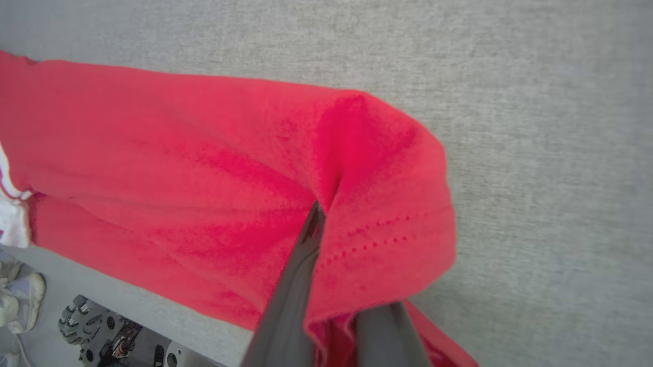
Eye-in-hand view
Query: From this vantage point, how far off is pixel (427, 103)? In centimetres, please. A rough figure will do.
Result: The depth is 11cm.
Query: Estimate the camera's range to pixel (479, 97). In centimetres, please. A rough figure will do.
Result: Its depth is about 10cm.
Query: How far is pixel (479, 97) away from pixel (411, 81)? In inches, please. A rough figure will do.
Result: About 1in.
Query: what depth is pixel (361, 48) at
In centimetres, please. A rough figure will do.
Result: About 12cm.
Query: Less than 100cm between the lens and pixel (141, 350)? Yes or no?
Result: yes
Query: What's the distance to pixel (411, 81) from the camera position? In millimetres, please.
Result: Somewhere near 110mm.
